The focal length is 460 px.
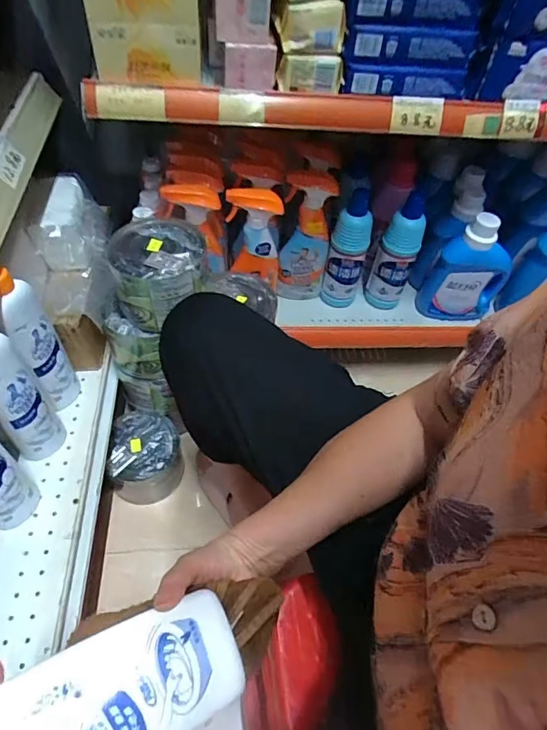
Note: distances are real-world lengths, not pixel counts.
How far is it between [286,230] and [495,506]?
689 millimetres

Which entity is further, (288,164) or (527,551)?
(288,164)

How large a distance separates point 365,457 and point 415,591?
12.9 cm

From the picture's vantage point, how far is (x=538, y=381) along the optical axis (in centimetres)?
25.8

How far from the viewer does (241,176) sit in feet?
2.615

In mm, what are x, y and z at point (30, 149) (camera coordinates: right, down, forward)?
(-338, -299, 639)

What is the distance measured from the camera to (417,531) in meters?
0.349

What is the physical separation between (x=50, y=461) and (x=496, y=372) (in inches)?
24.55

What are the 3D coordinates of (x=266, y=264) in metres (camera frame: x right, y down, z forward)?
(-0.013, -0.180, 0.823)

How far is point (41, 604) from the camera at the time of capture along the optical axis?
566mm

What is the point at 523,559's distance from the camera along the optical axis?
0.784 ft

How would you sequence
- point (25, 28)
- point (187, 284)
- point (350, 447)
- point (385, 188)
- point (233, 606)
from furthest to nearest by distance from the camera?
1. point (385, 188)
2. point (25, 28)
3. point (187, 284)
4. point (350, 447)
5. point (233, 606)

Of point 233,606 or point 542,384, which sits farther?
point 233,606

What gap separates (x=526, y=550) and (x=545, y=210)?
0.893 meters

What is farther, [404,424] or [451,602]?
[404,424]

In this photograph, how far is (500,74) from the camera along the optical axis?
67.6 cm

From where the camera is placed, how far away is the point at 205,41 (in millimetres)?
603

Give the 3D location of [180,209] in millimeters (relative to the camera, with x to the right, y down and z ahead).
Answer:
(-144, -240, 710)

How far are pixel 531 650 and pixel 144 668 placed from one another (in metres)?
0.240

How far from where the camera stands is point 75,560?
60.1 cm

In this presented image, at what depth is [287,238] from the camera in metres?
0.874

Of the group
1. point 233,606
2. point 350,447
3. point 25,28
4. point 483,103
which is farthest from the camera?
point 25,28
